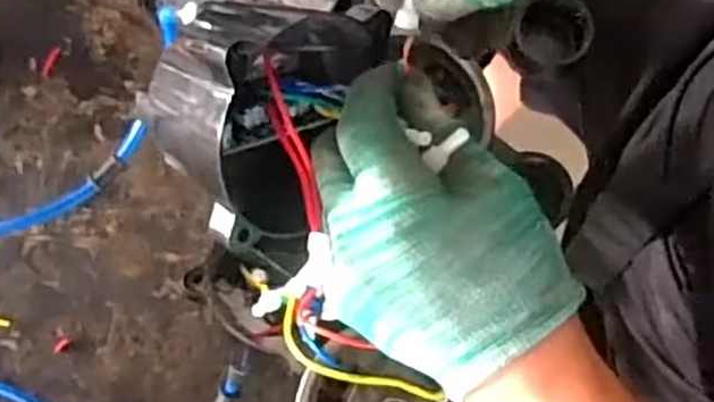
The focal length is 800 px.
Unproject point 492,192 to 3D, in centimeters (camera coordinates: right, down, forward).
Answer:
(5.3, -0.4, 31.4)

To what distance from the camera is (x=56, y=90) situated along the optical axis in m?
0.589

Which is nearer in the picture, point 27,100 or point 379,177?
point 379,177

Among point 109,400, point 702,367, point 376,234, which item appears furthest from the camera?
point 109,400

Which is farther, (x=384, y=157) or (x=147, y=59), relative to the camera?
(x=147, y=59)

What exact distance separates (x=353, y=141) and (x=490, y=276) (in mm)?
72

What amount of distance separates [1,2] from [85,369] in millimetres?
281

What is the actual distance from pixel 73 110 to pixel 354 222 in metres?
0.356

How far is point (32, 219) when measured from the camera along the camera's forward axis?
1.647ft

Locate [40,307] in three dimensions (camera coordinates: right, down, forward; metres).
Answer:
(-0.220, 0.073, 0.559)

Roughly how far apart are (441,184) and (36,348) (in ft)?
1.210

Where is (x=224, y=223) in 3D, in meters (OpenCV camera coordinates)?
(-0.054, 0.009, 0.324)

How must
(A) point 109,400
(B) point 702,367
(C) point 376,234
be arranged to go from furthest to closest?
1. (A) point 109,400
2. (B) point 702,367
3. (C) point 376,234

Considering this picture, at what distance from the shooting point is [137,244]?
0.566 meters

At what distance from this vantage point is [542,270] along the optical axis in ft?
1.017

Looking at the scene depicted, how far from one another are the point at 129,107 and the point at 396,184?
34.8cm

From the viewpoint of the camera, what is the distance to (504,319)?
1.001 ft

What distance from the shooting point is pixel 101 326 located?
0.557 metres

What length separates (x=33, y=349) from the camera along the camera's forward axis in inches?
21.80

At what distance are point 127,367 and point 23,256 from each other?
0.359 feet

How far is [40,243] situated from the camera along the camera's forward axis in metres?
0.568

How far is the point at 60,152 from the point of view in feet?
1.896

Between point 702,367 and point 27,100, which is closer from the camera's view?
point 702,367
